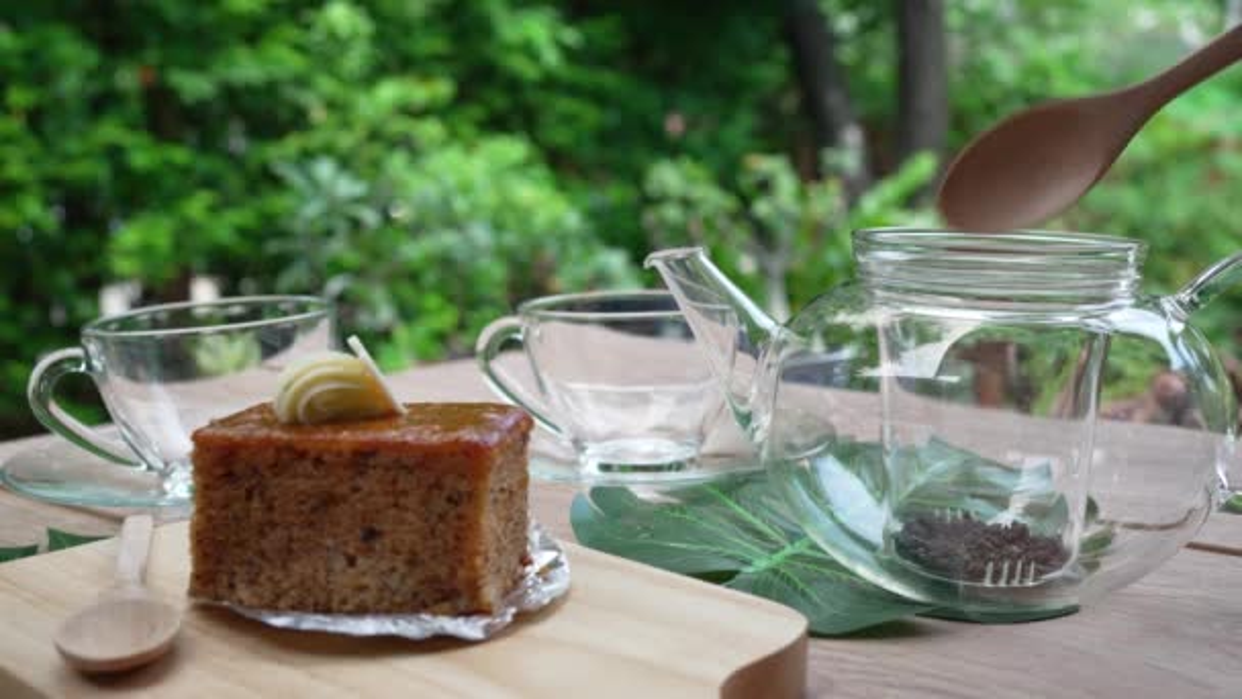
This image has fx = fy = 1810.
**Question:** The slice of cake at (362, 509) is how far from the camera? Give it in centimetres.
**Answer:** 42.8

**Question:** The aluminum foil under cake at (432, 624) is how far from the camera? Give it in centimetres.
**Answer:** 41.5

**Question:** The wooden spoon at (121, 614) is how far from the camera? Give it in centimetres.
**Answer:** 41.4

